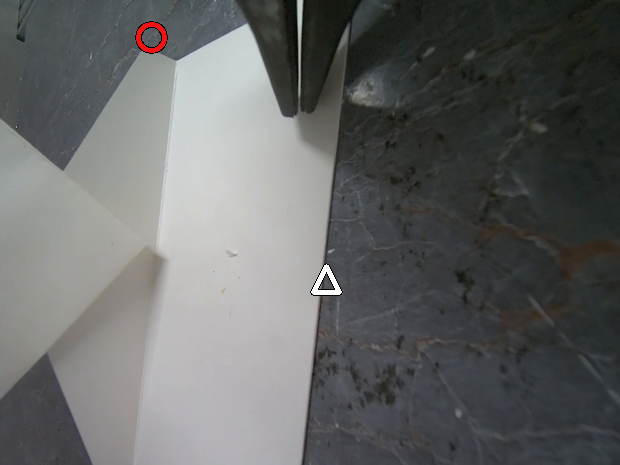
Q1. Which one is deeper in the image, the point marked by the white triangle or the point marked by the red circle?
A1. The point marked by the red circle.

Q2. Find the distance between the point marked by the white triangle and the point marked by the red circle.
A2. 19.2 centimetres.

